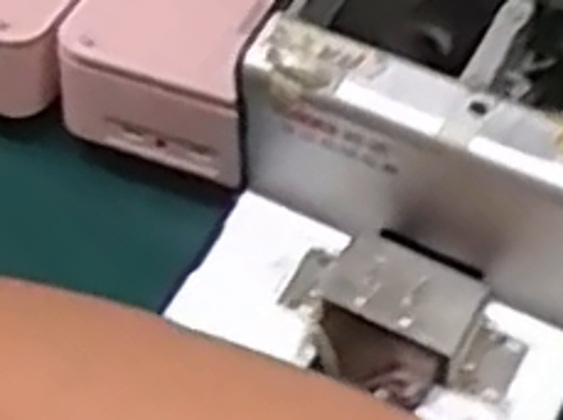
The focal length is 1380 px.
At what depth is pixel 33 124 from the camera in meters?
0.57

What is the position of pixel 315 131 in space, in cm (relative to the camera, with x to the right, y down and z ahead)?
(1.0, -2.3, 41.1)

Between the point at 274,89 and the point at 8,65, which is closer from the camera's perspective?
the point at 274,89

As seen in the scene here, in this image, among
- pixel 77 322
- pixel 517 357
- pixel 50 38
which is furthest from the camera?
pixel 50 38

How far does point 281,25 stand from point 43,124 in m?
0.19

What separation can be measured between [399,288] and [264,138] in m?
0.07

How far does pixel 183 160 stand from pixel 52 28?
73 mm

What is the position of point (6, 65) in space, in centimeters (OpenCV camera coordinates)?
(-11.1, -5.8, 54.7)

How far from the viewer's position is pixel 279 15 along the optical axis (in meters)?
0.42

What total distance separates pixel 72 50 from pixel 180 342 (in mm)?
221

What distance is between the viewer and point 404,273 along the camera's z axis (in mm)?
411

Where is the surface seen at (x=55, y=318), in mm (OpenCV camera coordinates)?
(-53, 25, 319)

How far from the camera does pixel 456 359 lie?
40.7cm

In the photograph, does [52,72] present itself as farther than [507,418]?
Yes

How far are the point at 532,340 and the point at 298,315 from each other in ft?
0.23

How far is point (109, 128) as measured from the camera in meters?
0.54

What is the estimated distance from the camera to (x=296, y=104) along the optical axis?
1.333 ft

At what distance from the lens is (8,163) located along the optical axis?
0.59 m

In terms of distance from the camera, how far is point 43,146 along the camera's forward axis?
574 millimetres

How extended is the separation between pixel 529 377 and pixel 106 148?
0.21 meters

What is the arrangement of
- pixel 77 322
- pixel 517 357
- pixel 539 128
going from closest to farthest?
1. pixel 77 322
2. pixel 539 128
3. pixel 517 357

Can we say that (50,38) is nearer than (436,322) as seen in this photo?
No
